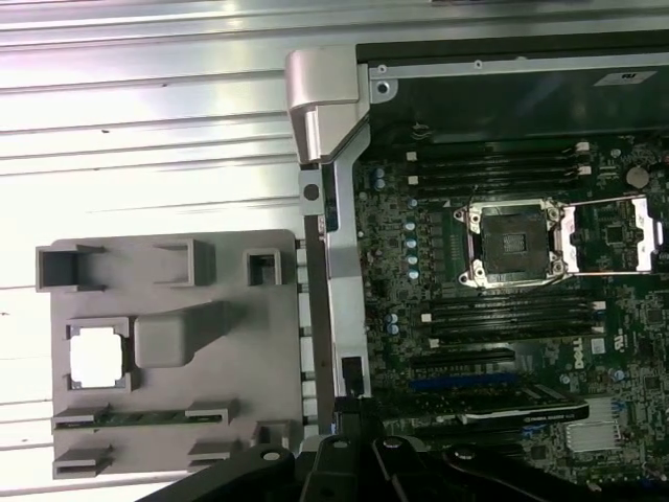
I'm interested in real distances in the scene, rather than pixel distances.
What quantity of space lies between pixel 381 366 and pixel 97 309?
0.834 ft

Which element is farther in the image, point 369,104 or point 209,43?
point 209,43

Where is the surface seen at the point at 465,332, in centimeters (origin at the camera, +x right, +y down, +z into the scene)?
(11.3, 6.5, 35.5)

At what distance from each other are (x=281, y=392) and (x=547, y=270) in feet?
0.842

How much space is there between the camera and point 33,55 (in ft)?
1.236

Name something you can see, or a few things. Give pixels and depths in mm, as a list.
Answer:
- socket [509, 242]: 359 mm

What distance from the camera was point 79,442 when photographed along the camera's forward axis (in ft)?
1.171

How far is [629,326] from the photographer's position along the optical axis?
0.361 m

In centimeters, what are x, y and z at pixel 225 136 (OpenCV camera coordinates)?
(-10.0, -11.0, 37.8)

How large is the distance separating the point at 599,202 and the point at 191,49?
39.6 cm

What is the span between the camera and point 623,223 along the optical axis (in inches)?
14.34

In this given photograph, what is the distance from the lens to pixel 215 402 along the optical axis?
36.1cm

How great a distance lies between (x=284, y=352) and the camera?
36.7cm

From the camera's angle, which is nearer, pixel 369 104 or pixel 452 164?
pixel 369 104

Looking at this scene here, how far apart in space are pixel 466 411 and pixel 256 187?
253mm

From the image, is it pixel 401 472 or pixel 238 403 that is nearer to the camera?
pixel 401 472

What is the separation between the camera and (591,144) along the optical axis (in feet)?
1.202

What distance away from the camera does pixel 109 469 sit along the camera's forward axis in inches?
14.14
